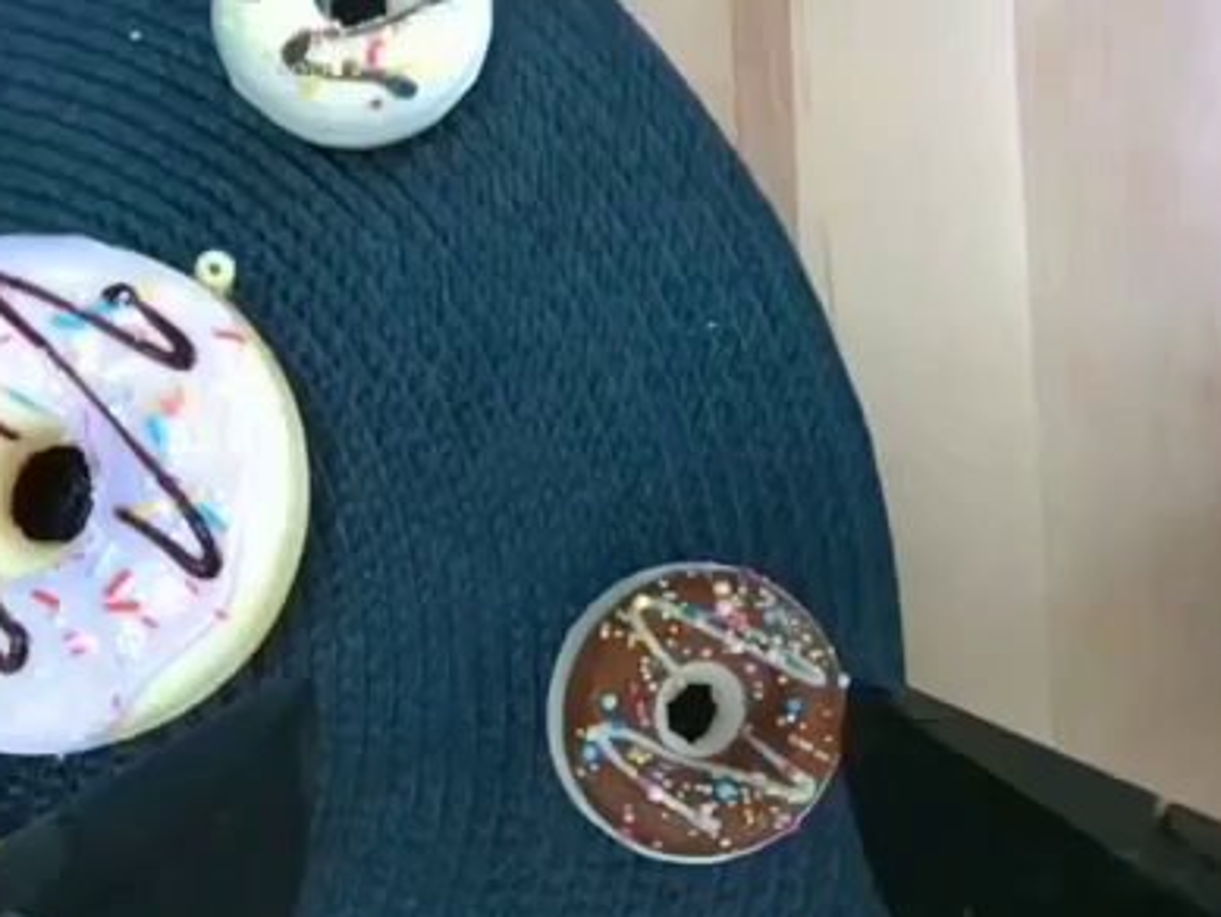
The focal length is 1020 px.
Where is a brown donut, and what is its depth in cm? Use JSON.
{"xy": [695, 705], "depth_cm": 16.4}
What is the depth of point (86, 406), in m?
0.156
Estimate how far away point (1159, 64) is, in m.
0.197
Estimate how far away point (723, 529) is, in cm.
18.3
